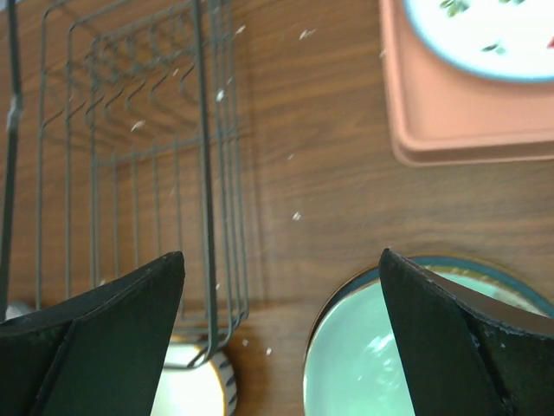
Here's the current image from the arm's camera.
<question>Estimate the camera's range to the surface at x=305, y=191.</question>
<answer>34.2 centimeters or so.</answer>
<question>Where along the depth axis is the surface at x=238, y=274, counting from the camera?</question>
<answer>It's 36.1 centimeters away.</answer>
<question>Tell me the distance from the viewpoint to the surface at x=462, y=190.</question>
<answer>It's roughly 28.9 centimeters from the lens.</answer>
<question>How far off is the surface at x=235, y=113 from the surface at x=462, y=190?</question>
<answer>Approximately 24.5 centimeters.</answer>
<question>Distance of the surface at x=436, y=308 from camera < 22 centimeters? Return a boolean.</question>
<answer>true</answer>
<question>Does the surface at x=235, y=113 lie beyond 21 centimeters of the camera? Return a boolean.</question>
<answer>true</answer>
